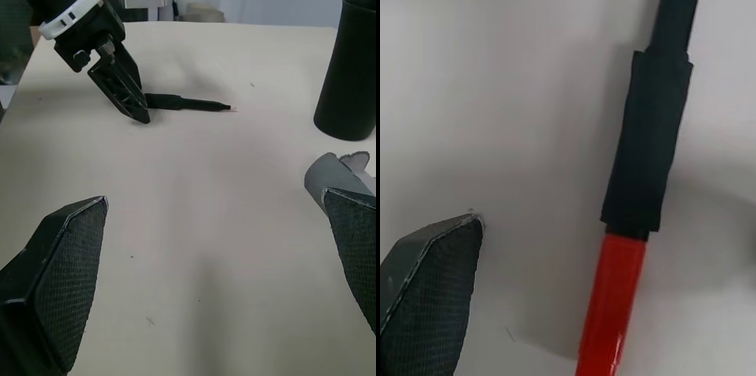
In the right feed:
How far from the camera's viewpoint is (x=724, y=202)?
0.10m

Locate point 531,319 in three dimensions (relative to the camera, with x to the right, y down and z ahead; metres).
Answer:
(-0.009, 0.032, 0.101)

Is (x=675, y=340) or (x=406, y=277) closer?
(x=406, y=277)

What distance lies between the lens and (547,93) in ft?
0.33

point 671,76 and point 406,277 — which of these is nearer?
point 406,277

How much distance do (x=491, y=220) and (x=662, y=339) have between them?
51 mm

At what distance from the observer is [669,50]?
0.316ft

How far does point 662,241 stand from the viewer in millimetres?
102

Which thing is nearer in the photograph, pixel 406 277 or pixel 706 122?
pixel 406 277

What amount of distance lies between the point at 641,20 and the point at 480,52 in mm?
40

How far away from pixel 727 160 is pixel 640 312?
0.141ft

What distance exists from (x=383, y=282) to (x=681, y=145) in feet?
0.23

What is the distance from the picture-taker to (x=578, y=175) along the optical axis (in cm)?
10.1

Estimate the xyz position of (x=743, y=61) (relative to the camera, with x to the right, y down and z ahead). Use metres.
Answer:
(0.043, -0.031, 0.099)

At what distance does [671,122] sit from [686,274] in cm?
3.7

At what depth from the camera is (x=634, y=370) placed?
100mm

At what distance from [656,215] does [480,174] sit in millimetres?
44

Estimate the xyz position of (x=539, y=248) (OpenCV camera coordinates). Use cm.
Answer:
(-0.7, 1.5, 10.2)

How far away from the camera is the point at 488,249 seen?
0.337 feet

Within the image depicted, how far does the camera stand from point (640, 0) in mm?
100

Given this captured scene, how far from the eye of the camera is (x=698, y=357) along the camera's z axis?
0.10 meters
